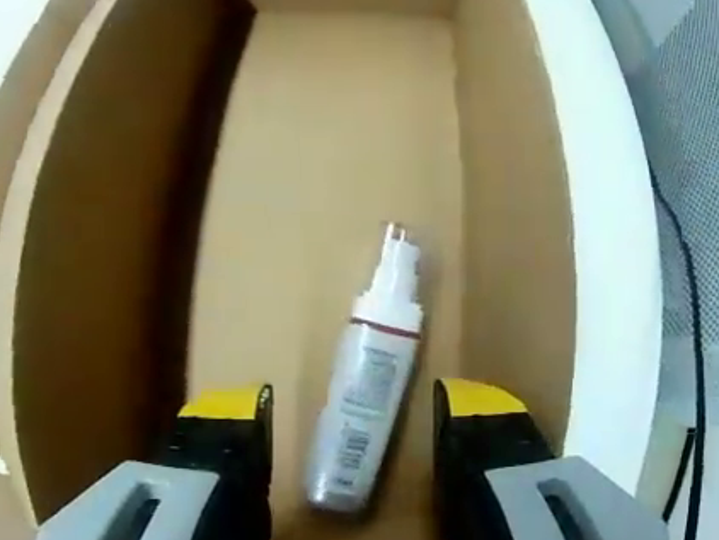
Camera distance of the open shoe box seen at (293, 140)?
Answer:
around 17.1cm
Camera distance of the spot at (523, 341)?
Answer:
around 10.0cm
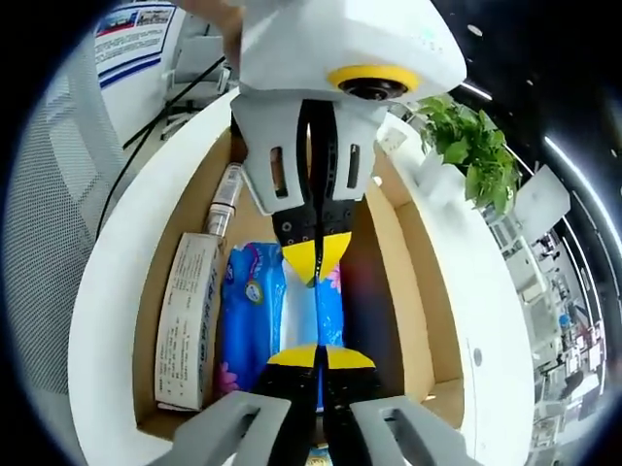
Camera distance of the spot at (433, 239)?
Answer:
around 39.8cm
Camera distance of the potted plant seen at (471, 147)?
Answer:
around 34.4cm
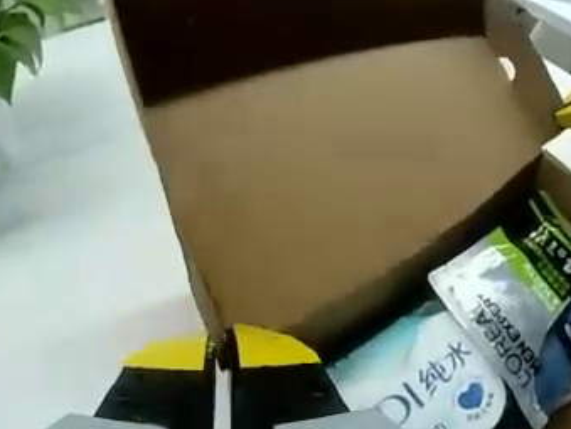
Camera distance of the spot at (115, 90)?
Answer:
around 45.9cm
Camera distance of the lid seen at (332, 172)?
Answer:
around 18.8cm
